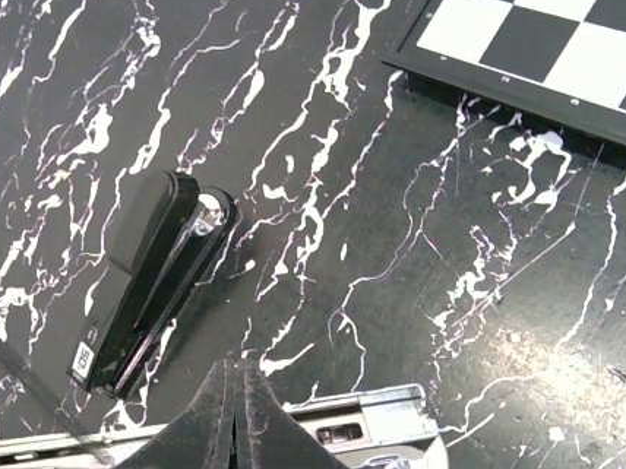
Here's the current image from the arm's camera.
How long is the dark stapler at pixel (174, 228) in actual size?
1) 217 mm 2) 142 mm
2
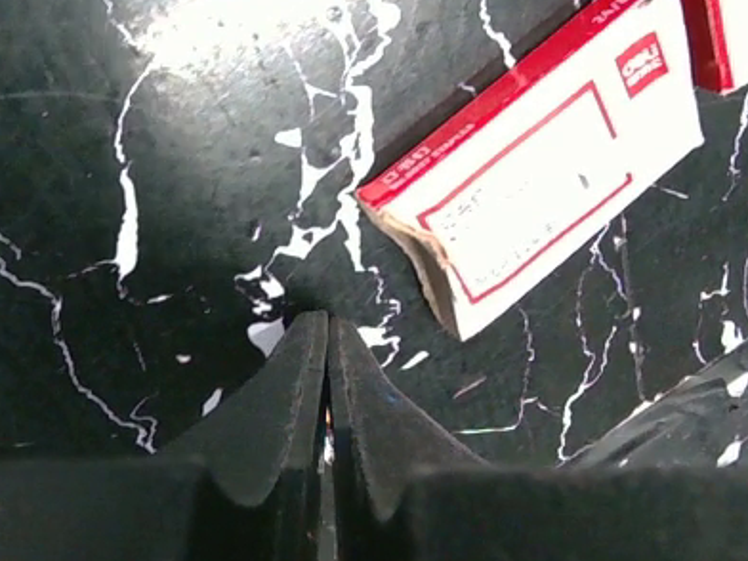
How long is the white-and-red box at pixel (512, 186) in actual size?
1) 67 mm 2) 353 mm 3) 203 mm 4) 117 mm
1
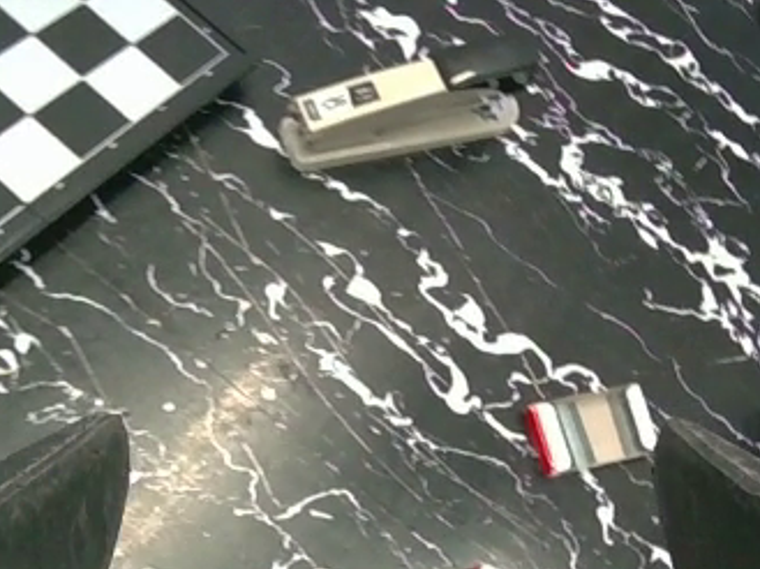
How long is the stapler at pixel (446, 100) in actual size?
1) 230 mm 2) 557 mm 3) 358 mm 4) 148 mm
4
